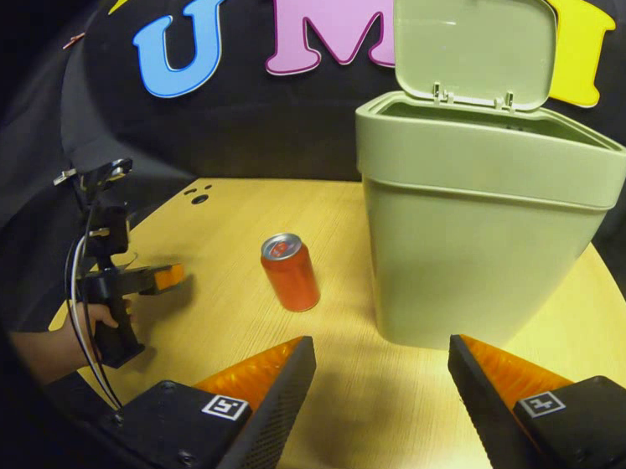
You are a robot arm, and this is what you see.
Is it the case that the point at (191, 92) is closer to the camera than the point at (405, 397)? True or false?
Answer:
false
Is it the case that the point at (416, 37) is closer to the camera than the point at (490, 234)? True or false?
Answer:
false
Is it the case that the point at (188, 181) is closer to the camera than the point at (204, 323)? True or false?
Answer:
false
